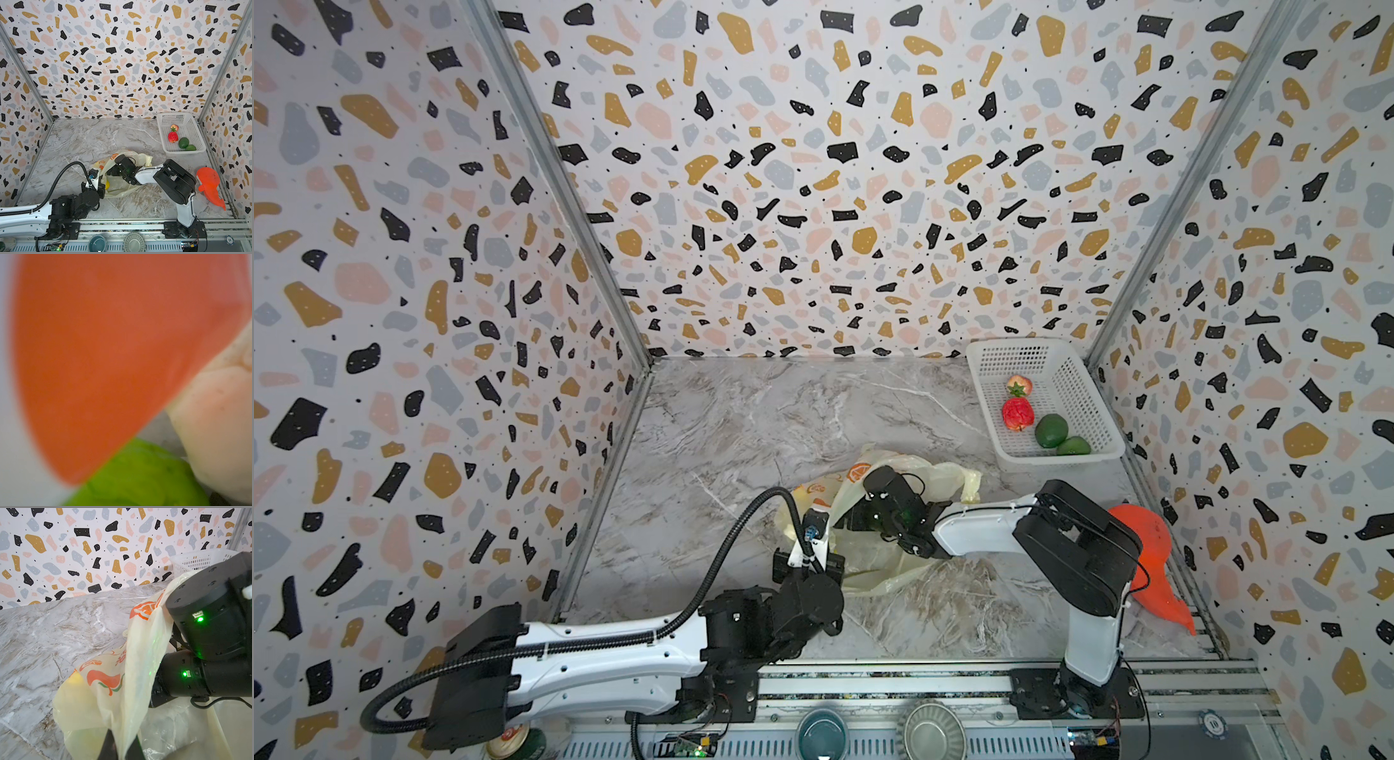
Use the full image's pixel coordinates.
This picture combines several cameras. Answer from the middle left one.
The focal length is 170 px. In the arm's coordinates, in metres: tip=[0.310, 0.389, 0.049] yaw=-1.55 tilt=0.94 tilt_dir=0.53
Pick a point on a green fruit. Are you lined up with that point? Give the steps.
Green fruit: at (128, 491)
Going straight down, the gripper lands at: (129, 502)
Error right in the image ≈ 0.021 m
Error up in the image ≈ 0.010 m
Image right, in the arm's axes = (cos(yaw), sin(yaw)) = (cos(-1.55), sin(-1.55)) = (0.021, -1.000)
Image up, in the arm's axes = (-sin(yaw), cos(yaw)) = (1.000, 0.021)
Move = error right * image right + error up * image up = 0.021 * (0.021, -1.000) + 0.010 * (1.000, 0.021) = (0.010, -0.021) m
New position = tip + move = (0.310, 0.389) + (0.010, -0.021) = (0.320, 0.368) m
Distance to move = sqrt(0.010^2 + (-0.021)^2) = 0.023 m
Lined up (within 0.02 m)? 0.023 >= 0.02, so no
